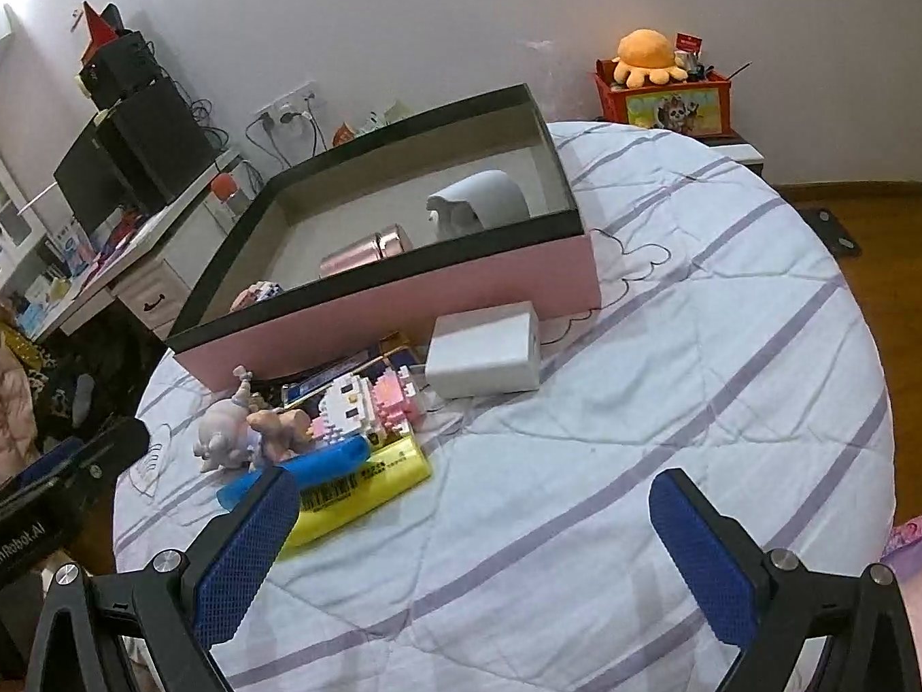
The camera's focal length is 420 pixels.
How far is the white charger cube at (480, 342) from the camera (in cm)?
20.5
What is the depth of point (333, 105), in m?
1.062
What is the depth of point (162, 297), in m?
0.941
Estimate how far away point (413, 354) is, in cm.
21.6
